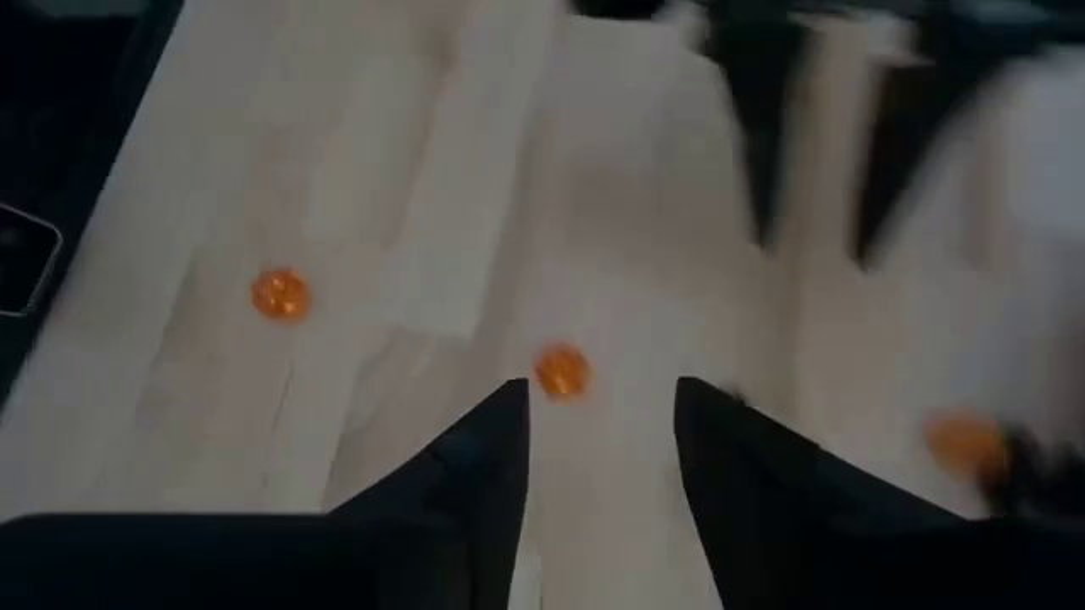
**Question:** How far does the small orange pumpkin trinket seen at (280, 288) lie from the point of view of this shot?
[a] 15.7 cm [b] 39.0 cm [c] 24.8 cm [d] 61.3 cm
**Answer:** c

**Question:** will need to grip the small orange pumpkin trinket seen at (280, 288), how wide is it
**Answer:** 2.5 cm

